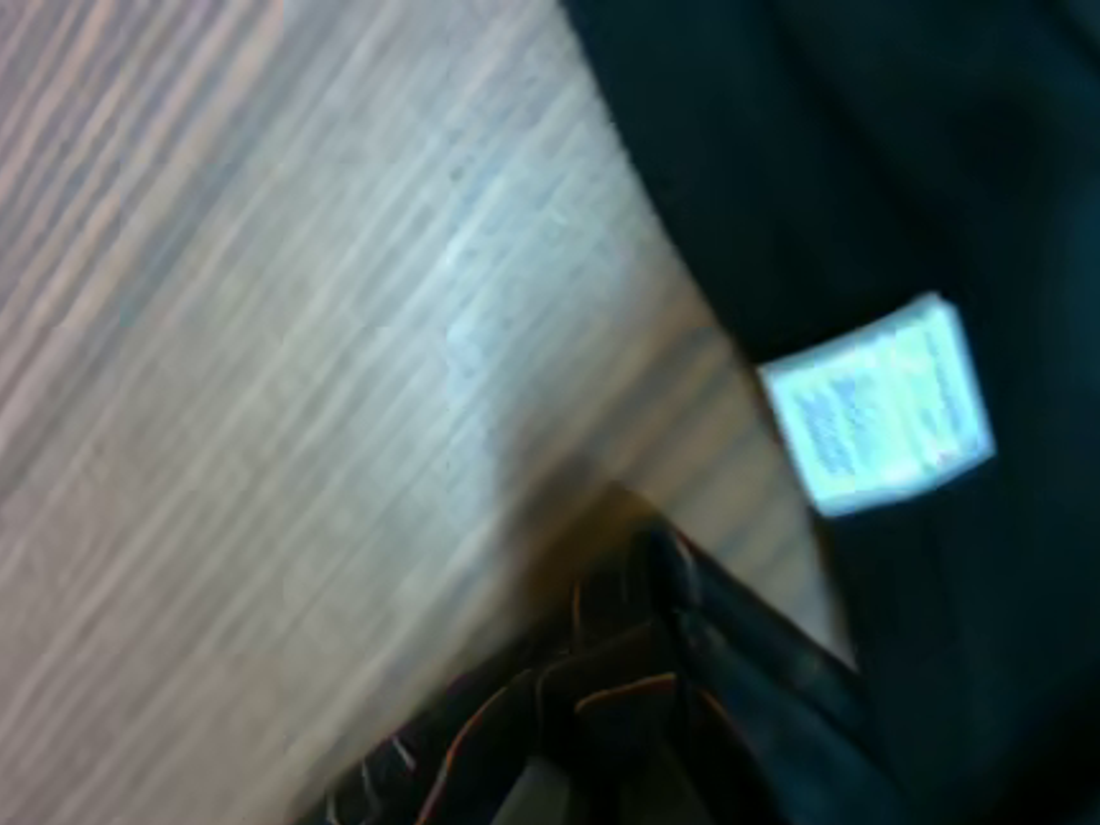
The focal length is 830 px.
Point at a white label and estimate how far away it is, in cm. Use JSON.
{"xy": [874, 397], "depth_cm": 13.9}
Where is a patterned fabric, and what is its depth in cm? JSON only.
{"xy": [749, 690], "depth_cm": 15.4}
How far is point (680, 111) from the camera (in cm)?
13.5
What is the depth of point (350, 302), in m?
0.151
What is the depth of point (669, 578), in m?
0.153
